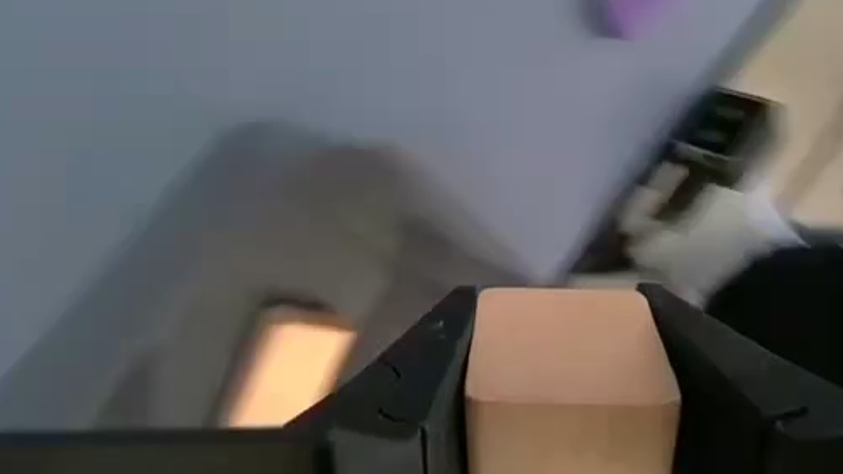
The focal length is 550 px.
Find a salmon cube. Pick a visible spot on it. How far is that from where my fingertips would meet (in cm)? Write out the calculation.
Where the fingertips would meet: at (554, 311), depth: about 11.0 cm
Salmon cube: at (571, 349), depth: about 8.4 cm
Forward = object depth - fingertip depth = 8.4 - 11.0 = -2.6 cm
Right of the fingertips: about 0.0 cm
Down from the fingertips: about 0.1 cm
Straight-line distance = sqrt(forward^2 + right^2 + down^2) = sqrt((-2.6)^2 + 0.0^2 + 0.1^2) = 2.6 cm
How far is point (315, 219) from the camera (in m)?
0.216
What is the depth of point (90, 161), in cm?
16.7
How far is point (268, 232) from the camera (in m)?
0.207
